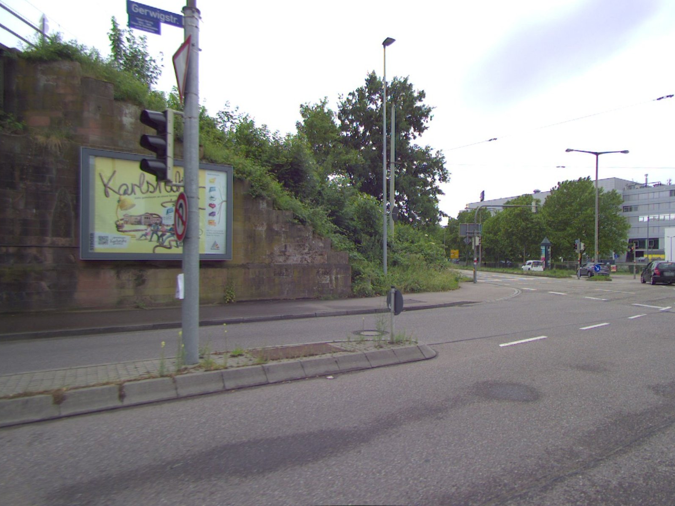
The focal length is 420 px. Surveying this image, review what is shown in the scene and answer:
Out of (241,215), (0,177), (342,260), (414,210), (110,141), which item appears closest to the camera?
(0,177)

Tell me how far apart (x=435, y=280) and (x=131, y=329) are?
44.3 feet

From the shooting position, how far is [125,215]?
38.3 feet

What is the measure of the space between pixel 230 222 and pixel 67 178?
4.29 m

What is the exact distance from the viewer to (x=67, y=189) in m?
11.2

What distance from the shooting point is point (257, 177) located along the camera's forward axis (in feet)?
46.8

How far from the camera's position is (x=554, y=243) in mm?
68003

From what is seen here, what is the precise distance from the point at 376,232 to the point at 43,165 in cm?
1297

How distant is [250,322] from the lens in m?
9.60

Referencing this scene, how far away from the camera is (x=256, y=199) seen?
13828 mm

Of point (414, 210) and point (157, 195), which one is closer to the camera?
point (157, 195)

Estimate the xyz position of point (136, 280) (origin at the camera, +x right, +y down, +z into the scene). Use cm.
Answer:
(-560, 73, 1199)

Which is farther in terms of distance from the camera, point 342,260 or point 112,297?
point 342,260

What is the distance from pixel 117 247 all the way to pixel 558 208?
77.8 metres

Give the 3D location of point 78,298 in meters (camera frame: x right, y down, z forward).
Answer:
(-6.75, 1.15, 11.29)

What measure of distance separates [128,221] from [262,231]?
388cm

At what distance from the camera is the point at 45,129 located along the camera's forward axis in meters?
11.2

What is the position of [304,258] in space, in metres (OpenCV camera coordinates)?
(-1.13, 0.19, 14.73)

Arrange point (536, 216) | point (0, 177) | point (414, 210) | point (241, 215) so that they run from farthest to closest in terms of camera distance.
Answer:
point (536, 216)
point (414, 210)
point (241, 215)
point (0, 177)

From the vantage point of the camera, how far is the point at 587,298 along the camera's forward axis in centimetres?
1529

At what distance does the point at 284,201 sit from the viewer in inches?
583

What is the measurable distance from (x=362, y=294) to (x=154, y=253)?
280 inches

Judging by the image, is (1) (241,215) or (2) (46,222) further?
(1) (241,215)
